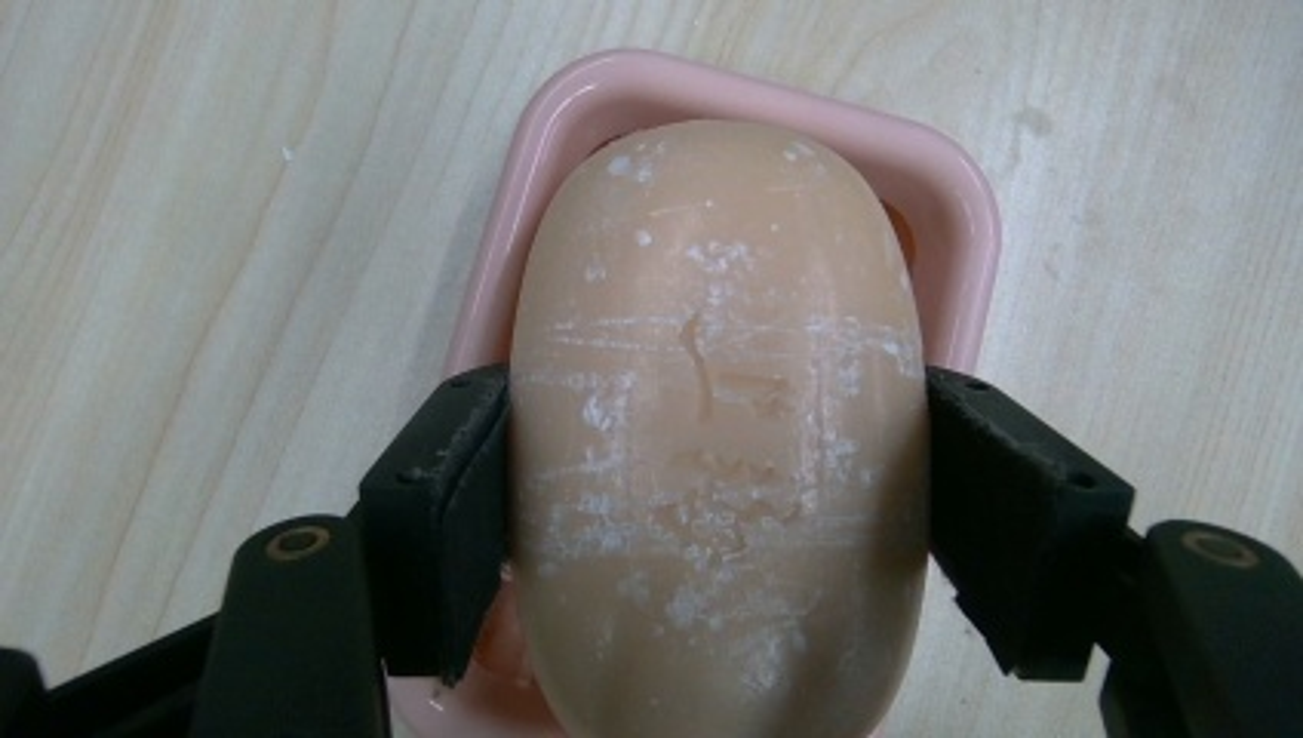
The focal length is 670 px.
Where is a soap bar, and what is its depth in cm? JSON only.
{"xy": [720, 404], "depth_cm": 7.5}
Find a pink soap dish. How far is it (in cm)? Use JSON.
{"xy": [625, 90], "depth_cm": 11.6}
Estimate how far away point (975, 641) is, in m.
0.141
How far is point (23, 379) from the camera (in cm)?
14.2
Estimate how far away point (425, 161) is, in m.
0.145
